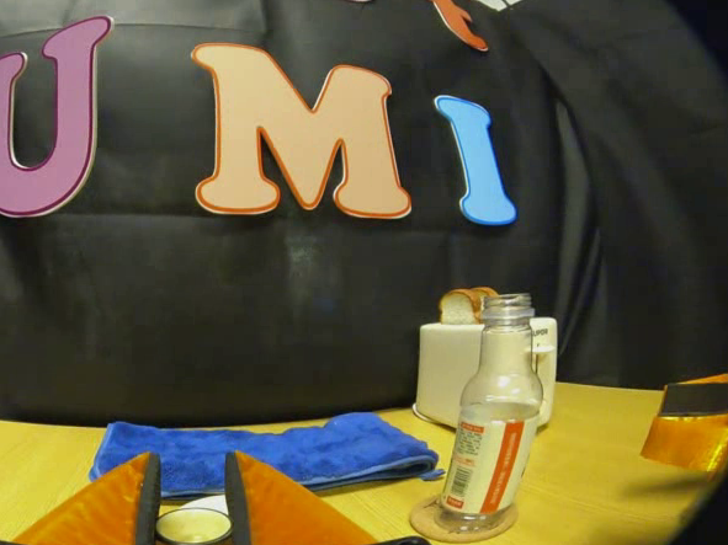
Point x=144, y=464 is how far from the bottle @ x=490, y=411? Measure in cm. 21.2 cm
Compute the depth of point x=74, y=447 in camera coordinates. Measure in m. 0.327 m
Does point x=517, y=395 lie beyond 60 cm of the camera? no
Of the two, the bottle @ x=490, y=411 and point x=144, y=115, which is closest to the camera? the bottle @ x=490, y=411
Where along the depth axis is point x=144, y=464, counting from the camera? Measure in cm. 11.4 cm
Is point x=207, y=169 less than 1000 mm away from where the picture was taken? yes
